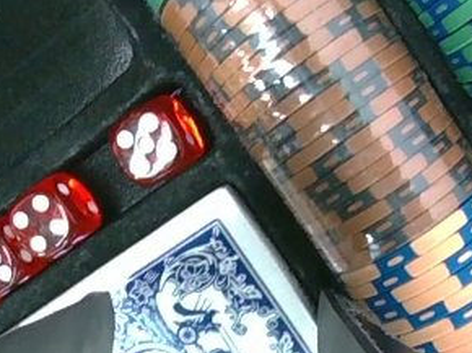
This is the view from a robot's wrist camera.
Let's figure out how wide the red die at x=157, y=140 is. No need to be exact.
Answer:
21 mm
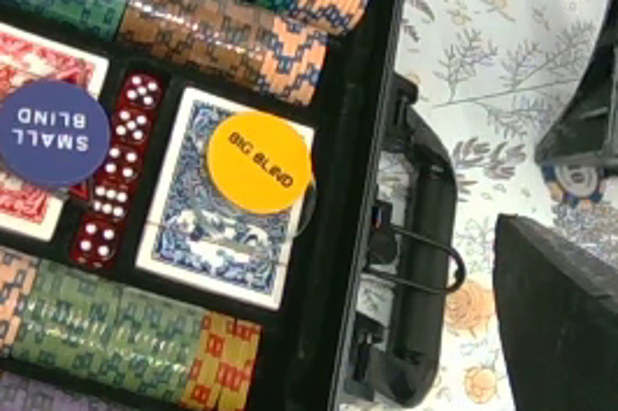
Let's figure out how wide the yellow button at x=254, y=149 is. No need to be exact.
Answer:
47 mm
